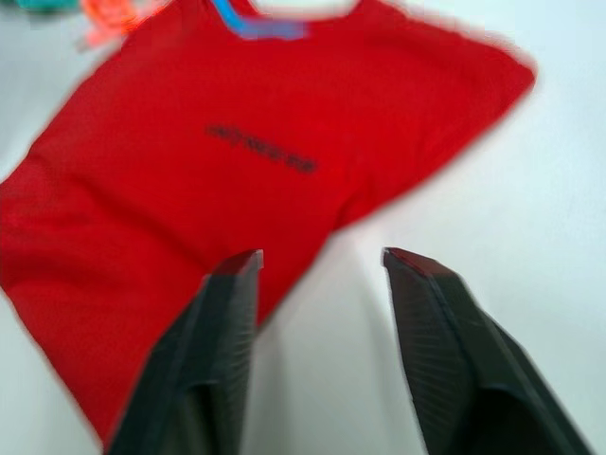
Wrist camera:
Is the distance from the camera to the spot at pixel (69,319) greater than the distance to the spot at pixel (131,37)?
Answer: no
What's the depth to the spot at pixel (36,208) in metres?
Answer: It's roughly 0.162 metres from the lens.
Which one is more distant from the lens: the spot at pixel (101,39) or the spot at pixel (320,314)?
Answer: The spot at pixel (101,39) is the more distant one.
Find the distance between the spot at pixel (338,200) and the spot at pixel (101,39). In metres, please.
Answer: Just about 0.256 metres.
